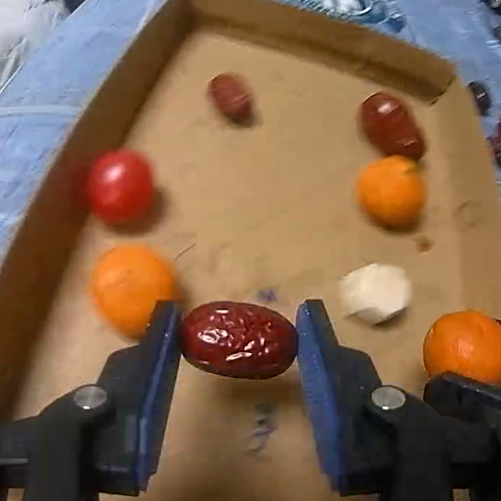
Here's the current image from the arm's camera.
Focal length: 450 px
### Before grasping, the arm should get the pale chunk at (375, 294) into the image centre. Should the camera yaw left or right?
Right.

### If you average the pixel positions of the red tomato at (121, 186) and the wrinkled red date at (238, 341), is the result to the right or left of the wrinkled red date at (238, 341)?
Left.

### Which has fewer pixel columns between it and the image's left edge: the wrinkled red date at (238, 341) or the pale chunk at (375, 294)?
The wrinkled red date.

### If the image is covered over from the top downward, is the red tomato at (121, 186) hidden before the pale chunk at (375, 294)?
Yes.

